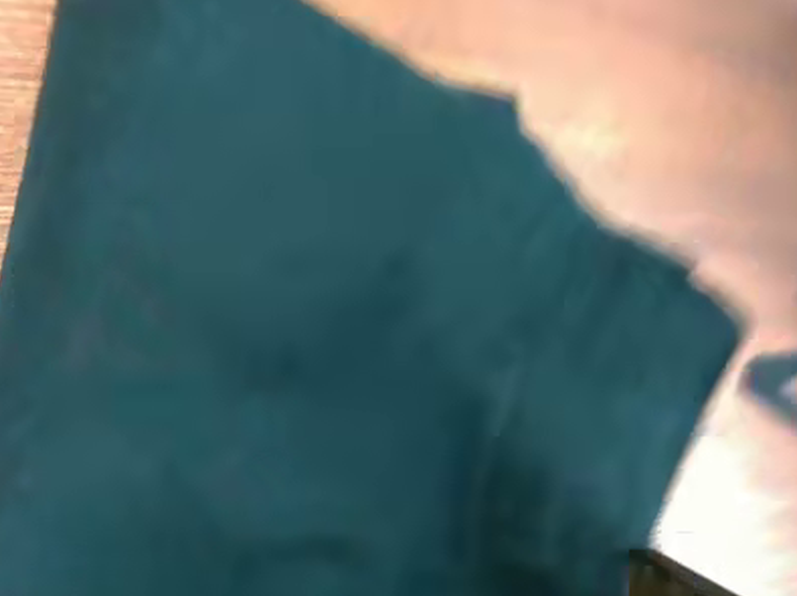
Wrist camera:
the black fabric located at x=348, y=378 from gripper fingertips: 179 mm
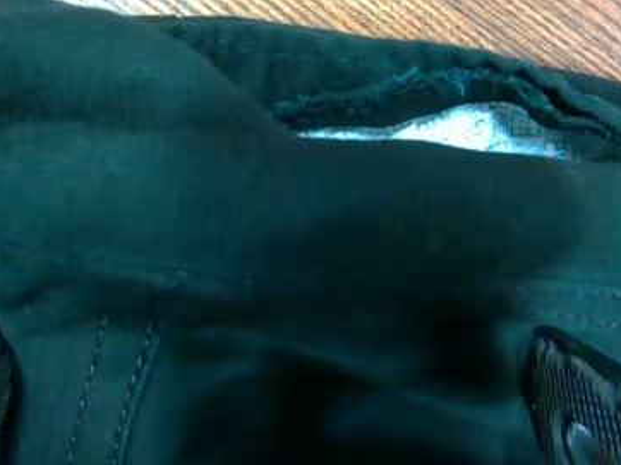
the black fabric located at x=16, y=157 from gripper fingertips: 54 mm
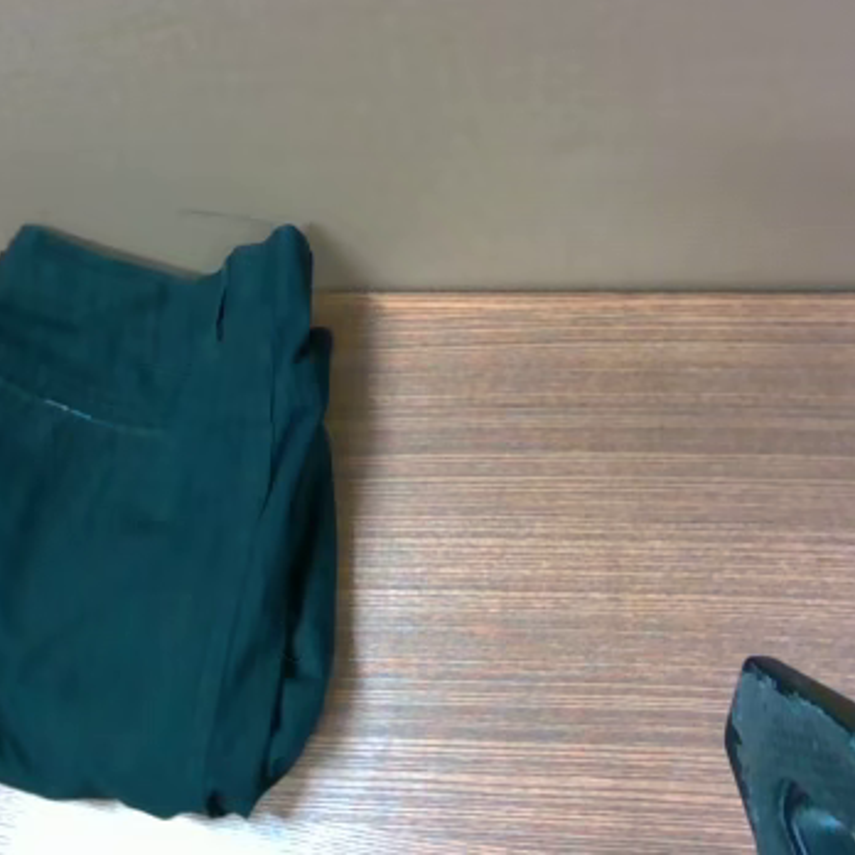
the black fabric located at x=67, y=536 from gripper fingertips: 335 mm
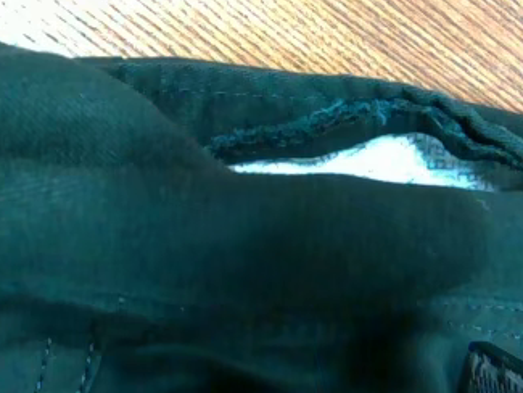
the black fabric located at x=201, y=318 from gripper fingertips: 16 mm
